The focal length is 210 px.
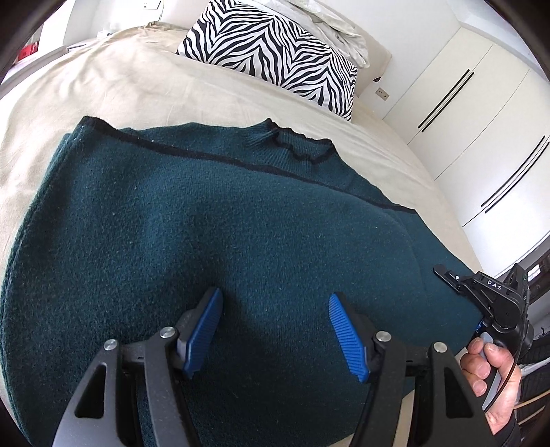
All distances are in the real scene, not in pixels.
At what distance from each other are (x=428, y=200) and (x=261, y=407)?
2.213ft

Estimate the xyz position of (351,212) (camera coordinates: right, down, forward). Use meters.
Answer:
(0.076, -0.026, 0.203)

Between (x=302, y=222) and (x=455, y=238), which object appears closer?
(x=302, y=222)

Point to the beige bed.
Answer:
[120, 86]

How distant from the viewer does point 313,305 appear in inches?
5.22

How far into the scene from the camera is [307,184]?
0.202 metres

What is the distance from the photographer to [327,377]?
0.110m

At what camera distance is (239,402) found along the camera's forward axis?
85 mm

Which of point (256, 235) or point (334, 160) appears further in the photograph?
point (334, 160)

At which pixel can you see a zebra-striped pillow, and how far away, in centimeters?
(275, 58), 43.9 centimeters

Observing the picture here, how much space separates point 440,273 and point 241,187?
0.273 metres

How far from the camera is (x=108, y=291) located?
0.080 metres

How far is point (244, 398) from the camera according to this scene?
0.087 m

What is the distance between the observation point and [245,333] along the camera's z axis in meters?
0.107

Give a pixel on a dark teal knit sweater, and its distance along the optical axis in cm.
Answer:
(206,213), 12.9 cm

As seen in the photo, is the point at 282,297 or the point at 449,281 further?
the point at 449,281

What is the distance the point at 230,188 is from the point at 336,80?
2.150ft

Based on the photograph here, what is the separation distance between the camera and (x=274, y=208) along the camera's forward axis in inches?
6.20

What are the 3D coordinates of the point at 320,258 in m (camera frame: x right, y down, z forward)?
(0.034, 0.015, 0.155)

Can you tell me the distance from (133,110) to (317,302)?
271 mm
